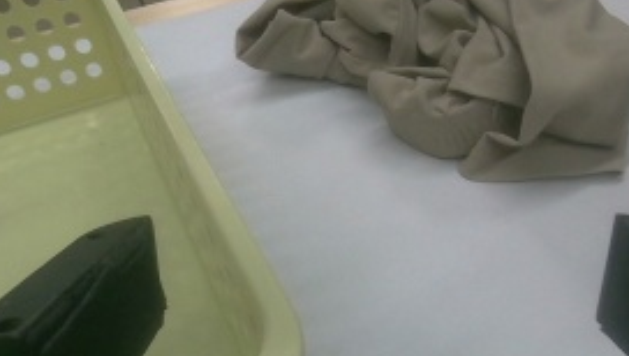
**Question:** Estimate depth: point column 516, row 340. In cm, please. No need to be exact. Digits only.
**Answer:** 18

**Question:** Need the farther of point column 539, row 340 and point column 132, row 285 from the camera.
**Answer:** point column 539, row 340

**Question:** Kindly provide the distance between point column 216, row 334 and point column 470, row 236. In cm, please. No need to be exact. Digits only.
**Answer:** 11

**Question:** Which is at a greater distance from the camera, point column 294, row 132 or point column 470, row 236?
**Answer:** point column 294, row 132

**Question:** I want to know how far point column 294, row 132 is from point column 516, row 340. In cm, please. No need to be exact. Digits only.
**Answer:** 16

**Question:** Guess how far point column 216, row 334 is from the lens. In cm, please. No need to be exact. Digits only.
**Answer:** 19

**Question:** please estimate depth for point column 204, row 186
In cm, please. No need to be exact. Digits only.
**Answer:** 13

